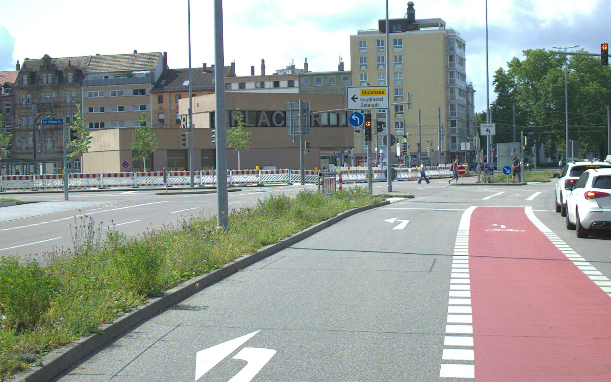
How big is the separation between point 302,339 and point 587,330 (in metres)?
2.74

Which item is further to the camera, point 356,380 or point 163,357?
point 163,357

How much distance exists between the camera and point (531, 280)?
1462 cm

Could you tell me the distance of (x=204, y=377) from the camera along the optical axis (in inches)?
310

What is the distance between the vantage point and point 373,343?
942 centimetres

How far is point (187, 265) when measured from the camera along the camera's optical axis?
13.4 meters

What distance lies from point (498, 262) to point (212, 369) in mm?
9686

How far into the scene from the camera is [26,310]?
931 centimetres

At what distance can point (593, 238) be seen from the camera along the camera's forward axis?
22.3m

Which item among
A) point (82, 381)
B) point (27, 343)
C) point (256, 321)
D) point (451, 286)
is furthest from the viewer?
point (451, 286)

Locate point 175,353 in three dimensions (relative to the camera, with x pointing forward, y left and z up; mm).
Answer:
(8878, 1041, -1342)

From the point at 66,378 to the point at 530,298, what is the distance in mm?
6570

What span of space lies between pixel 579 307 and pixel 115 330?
17.4 feet

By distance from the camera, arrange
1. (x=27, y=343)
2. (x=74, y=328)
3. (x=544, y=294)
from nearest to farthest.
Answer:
(x=27, y=343)
(x=74, y=328)
(x=544, y=294)

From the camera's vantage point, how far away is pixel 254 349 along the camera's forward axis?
29.7 ft

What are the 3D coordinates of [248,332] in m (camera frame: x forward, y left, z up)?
(10.08, 0.51, -1.33)

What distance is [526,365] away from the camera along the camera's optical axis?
8.46m

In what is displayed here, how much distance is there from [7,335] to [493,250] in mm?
12301

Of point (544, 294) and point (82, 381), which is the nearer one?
point (82, 381)

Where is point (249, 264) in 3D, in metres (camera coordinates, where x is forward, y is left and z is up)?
(15.80, 0.78, -1.11)

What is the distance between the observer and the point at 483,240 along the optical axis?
70.5 ft

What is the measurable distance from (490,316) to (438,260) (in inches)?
240
